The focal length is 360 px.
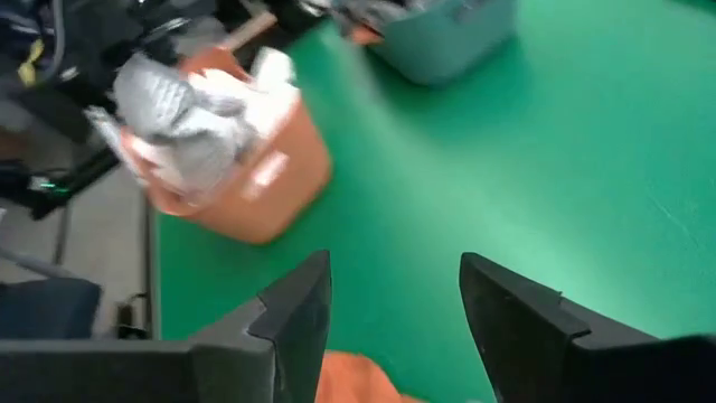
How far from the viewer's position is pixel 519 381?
74 mm

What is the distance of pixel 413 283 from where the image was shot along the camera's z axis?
13.61 inches

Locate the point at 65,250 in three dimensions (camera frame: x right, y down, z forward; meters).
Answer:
(-1.927, 0.296, 2.320)

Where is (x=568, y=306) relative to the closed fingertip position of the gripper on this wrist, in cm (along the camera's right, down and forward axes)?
(3.0, 0.2, -3.8)

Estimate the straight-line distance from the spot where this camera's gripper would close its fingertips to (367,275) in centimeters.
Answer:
26.6

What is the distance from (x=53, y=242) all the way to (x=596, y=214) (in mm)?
3149

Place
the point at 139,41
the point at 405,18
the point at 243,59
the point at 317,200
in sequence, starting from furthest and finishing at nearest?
1. the point at 243,59
2. the point at 317,200
3. the point at 405,18
4. the point at 139,41

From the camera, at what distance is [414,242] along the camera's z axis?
1.205 feet

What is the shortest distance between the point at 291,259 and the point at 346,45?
379mm

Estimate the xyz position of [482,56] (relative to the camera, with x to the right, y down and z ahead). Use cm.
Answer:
(14.9, -18.4, 45.0)

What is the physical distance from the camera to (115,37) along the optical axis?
300mm

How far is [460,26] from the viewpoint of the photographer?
0.396 metres

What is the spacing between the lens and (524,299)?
0.243 ft

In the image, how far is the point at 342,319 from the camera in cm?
35.6

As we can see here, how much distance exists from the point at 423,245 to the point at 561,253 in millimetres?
121

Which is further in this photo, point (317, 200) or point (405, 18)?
point (317, 200)

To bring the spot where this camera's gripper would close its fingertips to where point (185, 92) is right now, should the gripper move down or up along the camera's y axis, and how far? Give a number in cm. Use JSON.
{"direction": "up", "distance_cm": 11.9}

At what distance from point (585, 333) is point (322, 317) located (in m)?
0.056

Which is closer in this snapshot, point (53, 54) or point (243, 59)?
point (53, 54)

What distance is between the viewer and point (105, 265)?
6.713 ft

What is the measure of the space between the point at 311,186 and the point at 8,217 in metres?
3.744

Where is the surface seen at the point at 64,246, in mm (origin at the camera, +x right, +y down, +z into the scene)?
(-1953, 277, 2342)

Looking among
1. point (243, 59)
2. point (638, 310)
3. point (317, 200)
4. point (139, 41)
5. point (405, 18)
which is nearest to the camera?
point (638, 310)

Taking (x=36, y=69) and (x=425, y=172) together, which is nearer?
(x=36, y=69)

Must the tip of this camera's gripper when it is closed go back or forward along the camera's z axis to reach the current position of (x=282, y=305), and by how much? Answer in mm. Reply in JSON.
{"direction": "back", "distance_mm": 39}

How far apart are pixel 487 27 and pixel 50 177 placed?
2.786 ft

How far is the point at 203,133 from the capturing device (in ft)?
1.096
